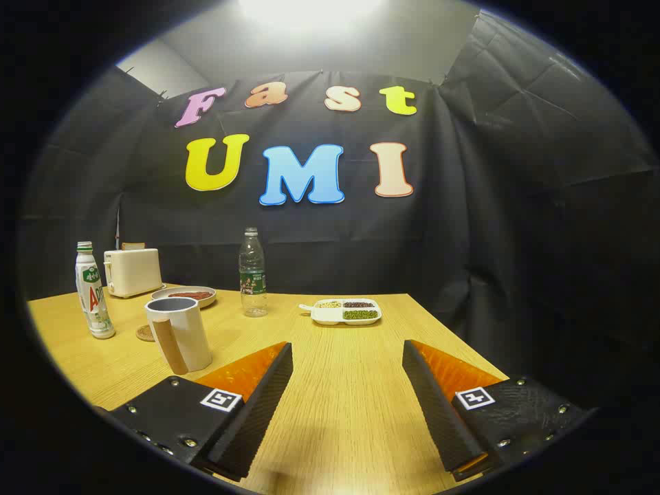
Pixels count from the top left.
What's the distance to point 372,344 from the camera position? Looks like 32.6 cm.
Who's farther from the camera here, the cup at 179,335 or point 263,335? Point 263,335 is further away.
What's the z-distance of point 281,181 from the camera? Roughly 86.0 cm.
